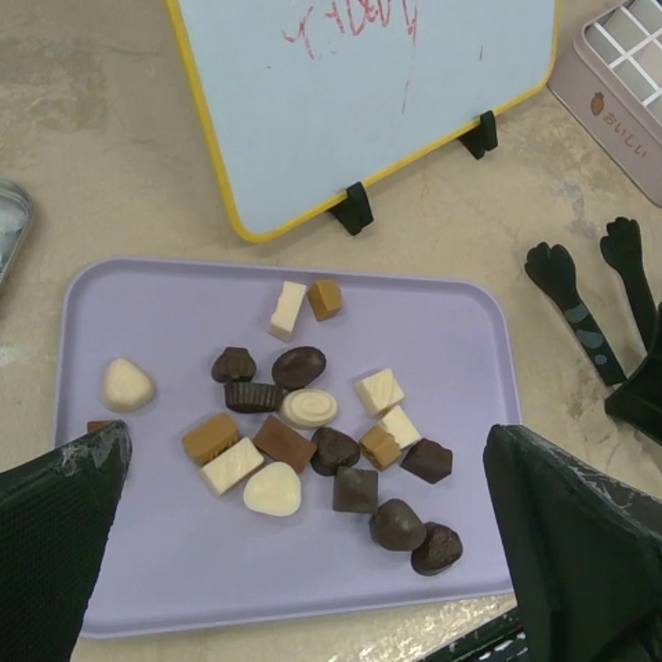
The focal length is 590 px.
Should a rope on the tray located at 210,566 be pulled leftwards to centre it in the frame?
No.
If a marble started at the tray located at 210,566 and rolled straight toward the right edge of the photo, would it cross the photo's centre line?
Yes.
